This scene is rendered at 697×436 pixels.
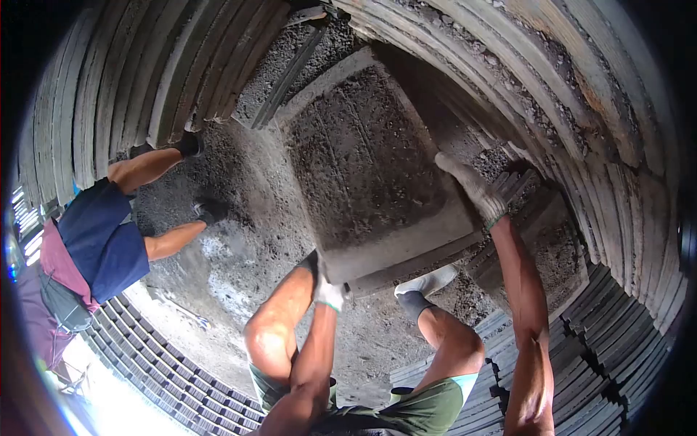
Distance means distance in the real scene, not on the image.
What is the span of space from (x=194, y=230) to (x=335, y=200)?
73.0cm

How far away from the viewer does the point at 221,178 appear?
2.956 ft

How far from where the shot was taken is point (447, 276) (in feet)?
2.195

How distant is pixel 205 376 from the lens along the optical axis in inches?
83.26

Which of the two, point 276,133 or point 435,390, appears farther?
point 276,133

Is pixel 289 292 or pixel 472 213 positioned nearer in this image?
pixel 472 213

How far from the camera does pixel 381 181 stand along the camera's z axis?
392mm

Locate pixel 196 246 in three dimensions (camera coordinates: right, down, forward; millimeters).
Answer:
(-945, 150, 1105)

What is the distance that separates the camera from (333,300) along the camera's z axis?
47.0 centimetres

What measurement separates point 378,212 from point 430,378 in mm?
353

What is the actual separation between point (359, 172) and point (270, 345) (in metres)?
0.355

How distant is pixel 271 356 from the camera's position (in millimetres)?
321

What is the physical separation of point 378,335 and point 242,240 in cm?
81.5

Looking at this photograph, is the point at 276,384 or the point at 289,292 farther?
the point at 289,292

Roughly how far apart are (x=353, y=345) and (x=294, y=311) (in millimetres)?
792

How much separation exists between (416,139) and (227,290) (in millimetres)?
1378

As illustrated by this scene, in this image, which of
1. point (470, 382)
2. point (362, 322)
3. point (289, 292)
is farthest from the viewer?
point (362, 322)

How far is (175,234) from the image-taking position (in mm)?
692

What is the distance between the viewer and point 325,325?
419 mm

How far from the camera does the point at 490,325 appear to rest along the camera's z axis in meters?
0.734

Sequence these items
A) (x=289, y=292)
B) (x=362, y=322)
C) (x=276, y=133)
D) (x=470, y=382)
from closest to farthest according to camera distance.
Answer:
(x=470, y=382) < (x=289, y=292) < (x=276, y=133) < (x=362, y=322)

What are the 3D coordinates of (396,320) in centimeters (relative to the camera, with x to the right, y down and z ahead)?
(18.9, 43.4, 89.9)

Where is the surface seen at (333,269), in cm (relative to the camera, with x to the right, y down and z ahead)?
(-4.1, 10.0, 45.7)
